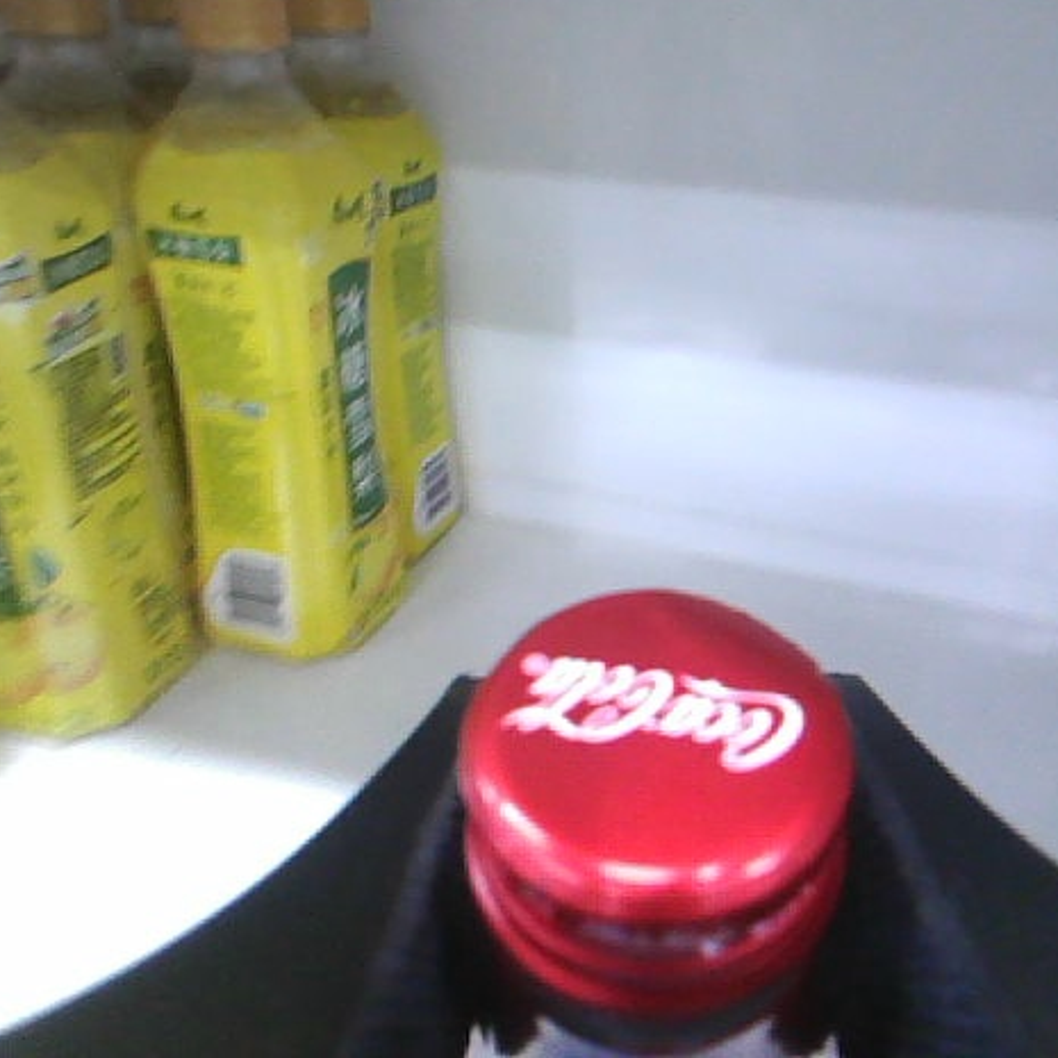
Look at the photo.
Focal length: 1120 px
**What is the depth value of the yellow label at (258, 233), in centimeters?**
Roughly 32.8 centimeters.

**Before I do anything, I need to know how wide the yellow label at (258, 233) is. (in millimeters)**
Somewhere near 59 millimeters.

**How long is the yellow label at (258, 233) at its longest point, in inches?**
Maybe 6.6 inches.

